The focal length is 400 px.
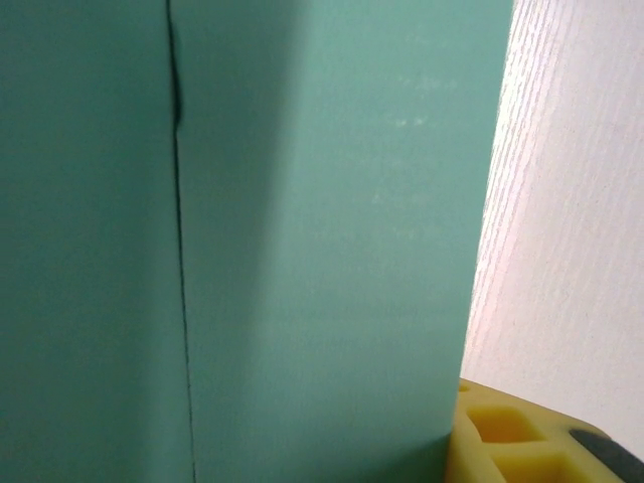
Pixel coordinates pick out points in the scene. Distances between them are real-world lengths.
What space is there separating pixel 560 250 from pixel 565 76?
6.9cm

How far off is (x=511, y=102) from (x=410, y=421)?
5.34 inches

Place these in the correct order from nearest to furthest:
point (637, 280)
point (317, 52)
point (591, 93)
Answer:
point (317, 52)
point (591, 93)
point (637, 280)

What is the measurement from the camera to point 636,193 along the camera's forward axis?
164 millimetres

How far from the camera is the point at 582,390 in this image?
18.3 centimetres

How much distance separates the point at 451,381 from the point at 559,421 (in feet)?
0.074

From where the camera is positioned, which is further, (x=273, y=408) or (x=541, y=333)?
(x=541, y=333)

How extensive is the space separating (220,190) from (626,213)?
185 millimetres

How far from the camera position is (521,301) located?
17.0 centimetres

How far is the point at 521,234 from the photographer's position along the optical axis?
163mm

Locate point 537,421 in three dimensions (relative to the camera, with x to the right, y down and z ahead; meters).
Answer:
(0.037, 0.030, 0.066)

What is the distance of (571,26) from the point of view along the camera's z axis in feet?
0.484

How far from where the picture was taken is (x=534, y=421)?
6.6 cm

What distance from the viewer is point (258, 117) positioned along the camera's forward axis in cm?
4.8

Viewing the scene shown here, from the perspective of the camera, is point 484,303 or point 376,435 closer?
point 376,435

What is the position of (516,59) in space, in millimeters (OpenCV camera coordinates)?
(75, -69, 148)

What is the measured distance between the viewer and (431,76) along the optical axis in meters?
0.051

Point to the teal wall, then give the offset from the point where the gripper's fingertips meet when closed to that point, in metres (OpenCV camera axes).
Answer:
(322, 243), offset (-0.001, -0.034, -0.039)
